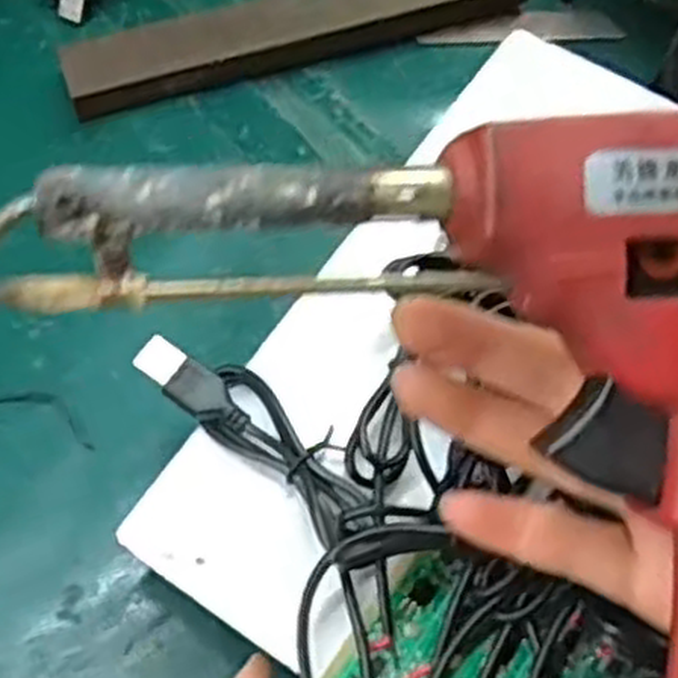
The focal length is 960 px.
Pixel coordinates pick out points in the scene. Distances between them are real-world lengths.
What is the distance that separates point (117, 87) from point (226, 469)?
0.19 m

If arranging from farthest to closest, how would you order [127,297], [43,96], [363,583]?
[43,96] → [363,583] → [127,297]

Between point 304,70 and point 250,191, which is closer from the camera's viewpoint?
point 250,191

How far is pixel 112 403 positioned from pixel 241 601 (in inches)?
3.77

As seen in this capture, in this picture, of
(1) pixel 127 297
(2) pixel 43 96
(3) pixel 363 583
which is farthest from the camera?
(2) pixel 43 96

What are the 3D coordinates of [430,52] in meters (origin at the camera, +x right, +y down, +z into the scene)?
(0.040, -0.126, 0.422)

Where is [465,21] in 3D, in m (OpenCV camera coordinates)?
(0.057, -0.143, 0.432)

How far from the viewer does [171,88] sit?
1.327 feet

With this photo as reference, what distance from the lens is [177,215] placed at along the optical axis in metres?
0.18

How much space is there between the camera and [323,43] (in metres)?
0.42

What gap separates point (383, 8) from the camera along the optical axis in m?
0.43

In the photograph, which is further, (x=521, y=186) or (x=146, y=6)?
(x=146, y=6)

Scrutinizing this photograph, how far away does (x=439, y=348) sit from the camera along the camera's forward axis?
0.754 ft

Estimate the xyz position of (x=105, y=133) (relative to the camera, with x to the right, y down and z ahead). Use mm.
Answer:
(-98, -86, 393)

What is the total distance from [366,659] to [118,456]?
115 mm

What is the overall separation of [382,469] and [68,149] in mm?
202

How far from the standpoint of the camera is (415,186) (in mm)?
191

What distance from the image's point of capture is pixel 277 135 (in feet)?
1.31

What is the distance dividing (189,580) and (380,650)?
5.8 cm

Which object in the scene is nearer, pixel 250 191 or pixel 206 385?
pixel 250 191

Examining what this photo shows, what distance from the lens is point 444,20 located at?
43.1 centimetres

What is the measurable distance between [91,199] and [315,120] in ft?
0.79

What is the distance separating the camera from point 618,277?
19.3 centimetres
